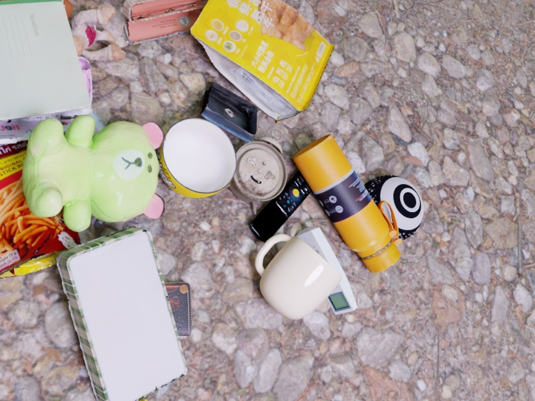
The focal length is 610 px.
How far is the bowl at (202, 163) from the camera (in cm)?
90.1
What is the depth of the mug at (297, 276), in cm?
89.7
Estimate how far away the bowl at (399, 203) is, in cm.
106.6
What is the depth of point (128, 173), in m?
0.869
